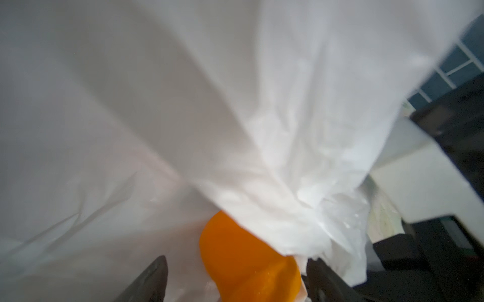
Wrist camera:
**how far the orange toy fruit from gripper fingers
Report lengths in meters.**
0.013

